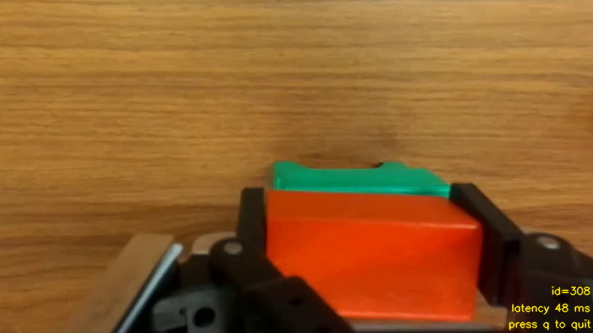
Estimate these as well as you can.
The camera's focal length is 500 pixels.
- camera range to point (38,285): 243 millimeters
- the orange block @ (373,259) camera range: 144 millimeters
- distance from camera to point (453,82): 229 millimeters
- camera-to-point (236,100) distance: 226 millimeters
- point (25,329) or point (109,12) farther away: point (25,329)
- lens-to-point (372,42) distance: 223 millimeters
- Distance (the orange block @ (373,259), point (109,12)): 156 millimeters
